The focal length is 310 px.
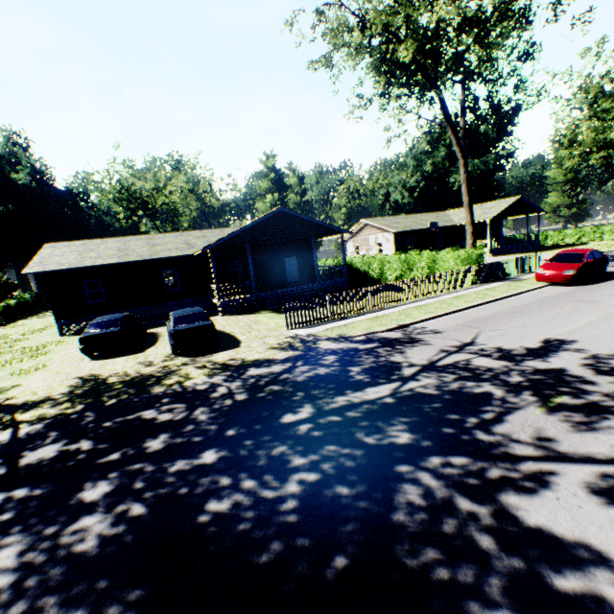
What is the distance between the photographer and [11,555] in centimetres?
416

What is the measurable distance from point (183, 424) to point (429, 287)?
49.7ft

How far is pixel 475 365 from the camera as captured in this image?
8125 millimetres

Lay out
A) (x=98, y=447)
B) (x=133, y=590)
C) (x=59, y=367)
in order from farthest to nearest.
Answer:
(x=59, y=367) > (x=98, y=447) > (x=133, y=590)

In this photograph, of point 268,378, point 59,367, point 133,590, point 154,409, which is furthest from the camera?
point 59,367

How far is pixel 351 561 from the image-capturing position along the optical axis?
3.50 m

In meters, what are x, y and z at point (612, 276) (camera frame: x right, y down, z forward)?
(16.83, -1.66, 16.91)

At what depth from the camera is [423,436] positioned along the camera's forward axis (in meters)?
5.52

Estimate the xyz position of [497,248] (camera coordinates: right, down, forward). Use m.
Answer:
(23.22, -7.08, 37.44)

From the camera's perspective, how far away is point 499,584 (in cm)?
309

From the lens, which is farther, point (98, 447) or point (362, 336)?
point (362, 336)

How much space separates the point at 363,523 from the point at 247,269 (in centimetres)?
2350

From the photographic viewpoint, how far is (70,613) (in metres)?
3.34

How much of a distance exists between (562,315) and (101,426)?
598 inches

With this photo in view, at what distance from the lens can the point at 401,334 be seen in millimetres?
11664

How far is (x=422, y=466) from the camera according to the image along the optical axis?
480 centimetres

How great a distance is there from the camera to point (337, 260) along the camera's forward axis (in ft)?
114

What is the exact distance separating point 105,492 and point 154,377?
5386 millimetres

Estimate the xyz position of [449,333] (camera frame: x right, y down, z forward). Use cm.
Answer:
(511, 95, 1102)

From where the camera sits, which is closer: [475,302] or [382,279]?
[475,302]

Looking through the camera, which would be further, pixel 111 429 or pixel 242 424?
pixel 111 429

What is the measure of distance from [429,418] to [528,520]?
7.71 ft

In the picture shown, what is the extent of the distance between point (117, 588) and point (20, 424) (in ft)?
23.2
